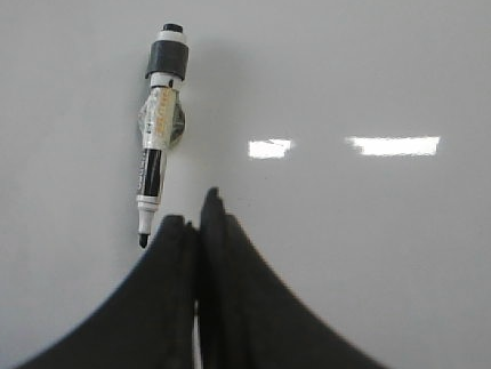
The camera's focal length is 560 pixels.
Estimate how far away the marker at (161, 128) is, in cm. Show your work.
Physical span ≈ 11.3 cm
Endpoints: (158, 204), (166, 24)
Span in the image = √((166 - 158)² + (204 - 24)²) = 180 px
Distance = focal length × physical span / span in the image = 560 × 11.3 / 180 = 35.2 cm
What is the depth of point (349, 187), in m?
0.363
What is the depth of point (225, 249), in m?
0.102
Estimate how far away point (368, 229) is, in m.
0.359
